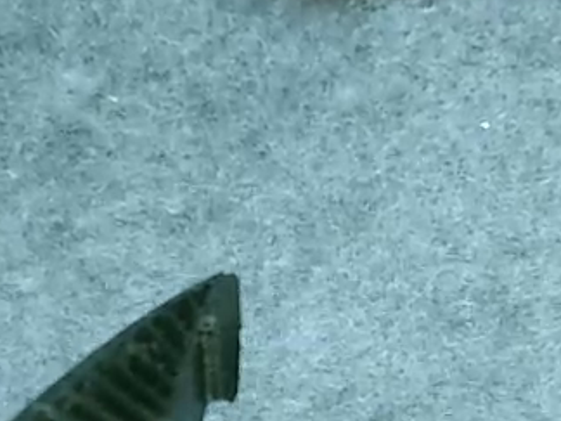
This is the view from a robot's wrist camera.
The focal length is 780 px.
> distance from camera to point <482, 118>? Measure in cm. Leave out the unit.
19.6
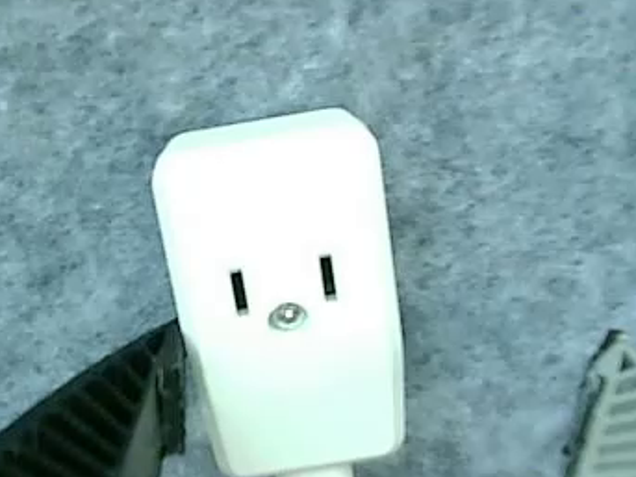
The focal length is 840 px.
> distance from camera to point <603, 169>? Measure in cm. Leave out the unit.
12.9
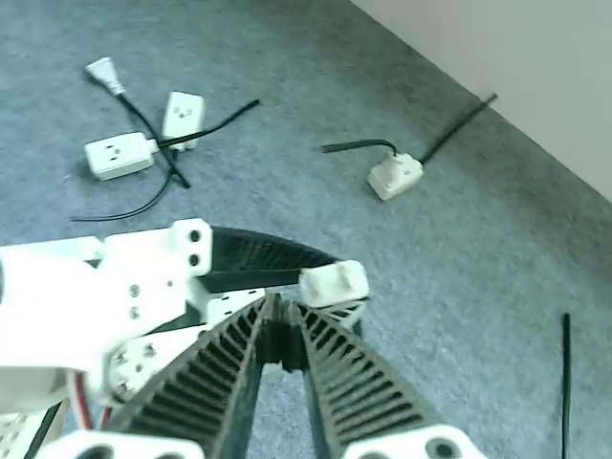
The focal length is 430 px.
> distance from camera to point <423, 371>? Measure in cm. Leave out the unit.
35.8
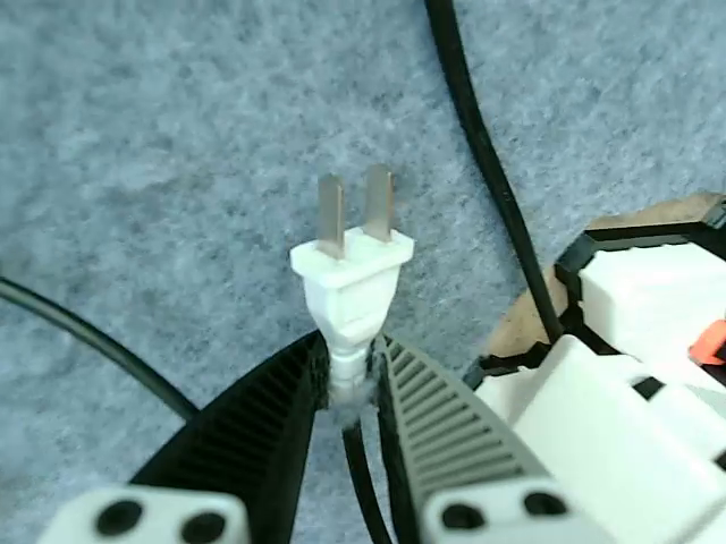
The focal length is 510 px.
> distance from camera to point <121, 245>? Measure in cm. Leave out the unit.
10.1
